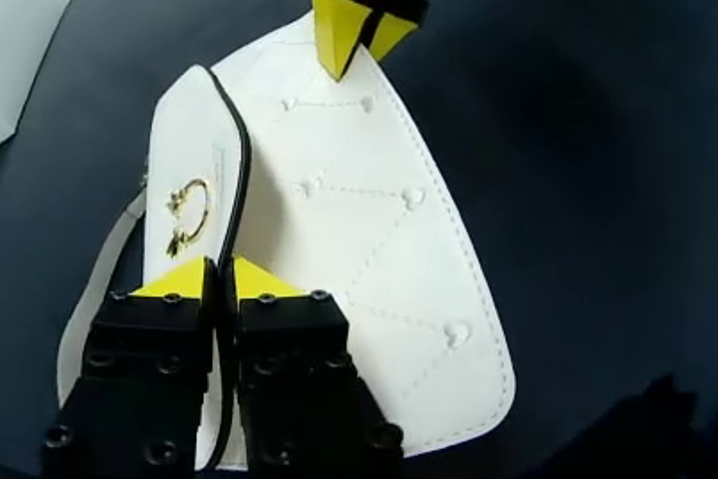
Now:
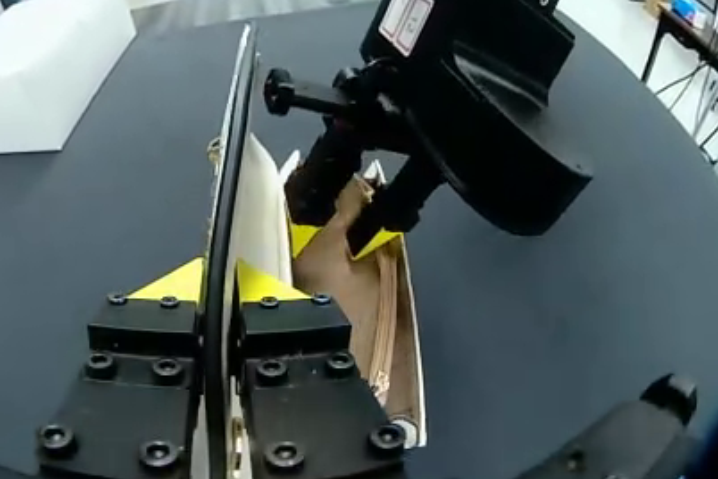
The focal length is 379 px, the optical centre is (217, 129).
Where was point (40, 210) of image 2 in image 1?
[6, 202]
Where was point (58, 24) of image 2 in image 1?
out of view
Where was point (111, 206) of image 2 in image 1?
[67, 163]
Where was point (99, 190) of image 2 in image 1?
[54, 153]
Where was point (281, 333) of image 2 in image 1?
on the gripper
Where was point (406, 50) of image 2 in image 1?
moved
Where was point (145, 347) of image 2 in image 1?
on the gripper
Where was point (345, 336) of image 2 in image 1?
on the gripper
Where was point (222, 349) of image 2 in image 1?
on the gripper
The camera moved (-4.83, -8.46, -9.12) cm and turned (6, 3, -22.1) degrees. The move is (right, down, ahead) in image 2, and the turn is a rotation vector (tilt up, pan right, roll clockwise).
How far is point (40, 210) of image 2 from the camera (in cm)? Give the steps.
In image 1: (6, 202)
Lens distortion: too large to triangulate
Estimated depth: about 45.0 cm
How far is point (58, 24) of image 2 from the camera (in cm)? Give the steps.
In image 1: out of view, so can't triangulate
Estimated depth: about 57.8 cm
